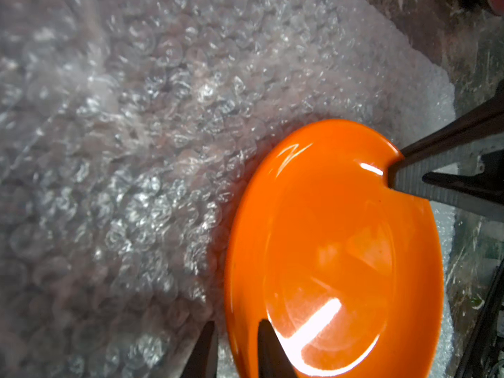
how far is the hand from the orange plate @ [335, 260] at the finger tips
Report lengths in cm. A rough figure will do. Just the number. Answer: 7
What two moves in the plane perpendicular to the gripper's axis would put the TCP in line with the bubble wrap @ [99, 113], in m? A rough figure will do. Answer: left 0.05, up 0.07
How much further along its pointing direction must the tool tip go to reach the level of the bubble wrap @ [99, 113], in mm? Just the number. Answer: 23
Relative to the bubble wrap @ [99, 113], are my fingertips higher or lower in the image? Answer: lower
